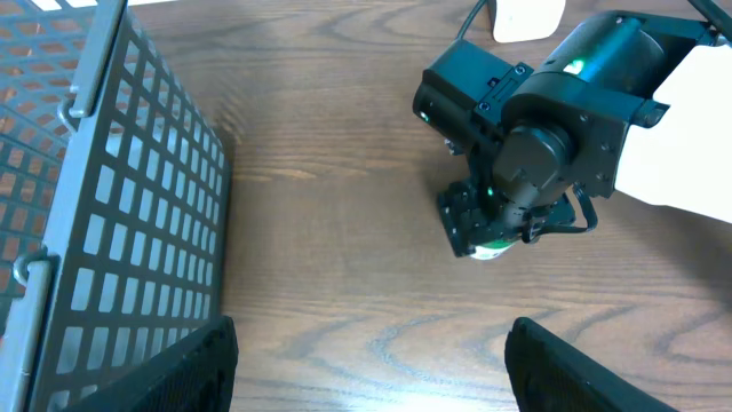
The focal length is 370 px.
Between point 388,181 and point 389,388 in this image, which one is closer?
point 389,388

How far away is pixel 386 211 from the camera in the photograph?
18.61 inches

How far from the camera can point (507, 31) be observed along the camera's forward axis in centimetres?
51.3

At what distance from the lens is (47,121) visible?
441 millimetres

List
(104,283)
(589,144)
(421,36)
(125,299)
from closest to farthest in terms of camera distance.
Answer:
(589,144) < (104,283) < (125,299) < (421,36)

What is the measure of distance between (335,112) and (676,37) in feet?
1.283

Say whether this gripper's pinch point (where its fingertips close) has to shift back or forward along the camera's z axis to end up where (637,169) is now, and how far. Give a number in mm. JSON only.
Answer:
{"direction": "forward", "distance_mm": 72}

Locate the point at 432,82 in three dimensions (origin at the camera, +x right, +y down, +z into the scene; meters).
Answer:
(0.044, -0.085, 0.256)

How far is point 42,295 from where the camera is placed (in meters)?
0.190

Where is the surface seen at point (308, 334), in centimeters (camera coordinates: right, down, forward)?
(-7.1, 15.1, 43.6)

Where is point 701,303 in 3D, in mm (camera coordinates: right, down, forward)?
(370, 108, 408)

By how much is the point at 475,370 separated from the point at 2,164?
56.0 cm

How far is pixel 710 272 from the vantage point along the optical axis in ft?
1.369

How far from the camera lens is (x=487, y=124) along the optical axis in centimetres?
23.8

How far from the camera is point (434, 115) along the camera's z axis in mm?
271

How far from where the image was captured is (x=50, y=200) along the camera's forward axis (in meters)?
0.466

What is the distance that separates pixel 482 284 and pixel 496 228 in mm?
135

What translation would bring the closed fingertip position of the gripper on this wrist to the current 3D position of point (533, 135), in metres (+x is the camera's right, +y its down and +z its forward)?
(0.087, -0.071, 0.099)

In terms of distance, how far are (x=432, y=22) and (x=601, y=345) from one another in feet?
1.584

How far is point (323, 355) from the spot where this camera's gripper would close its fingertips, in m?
0.363

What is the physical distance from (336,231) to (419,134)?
0.562 feet

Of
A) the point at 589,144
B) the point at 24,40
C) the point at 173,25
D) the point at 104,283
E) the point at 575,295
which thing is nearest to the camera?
the point at 589,144

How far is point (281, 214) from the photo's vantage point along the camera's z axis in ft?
1.589

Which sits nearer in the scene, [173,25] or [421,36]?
[421,36]

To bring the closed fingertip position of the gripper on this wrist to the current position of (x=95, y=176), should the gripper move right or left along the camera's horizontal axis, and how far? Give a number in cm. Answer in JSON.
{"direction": "left", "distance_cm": 17.3}

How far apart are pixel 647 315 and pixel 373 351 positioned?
309 millimetres

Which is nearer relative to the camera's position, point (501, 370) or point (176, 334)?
point (176, 334)
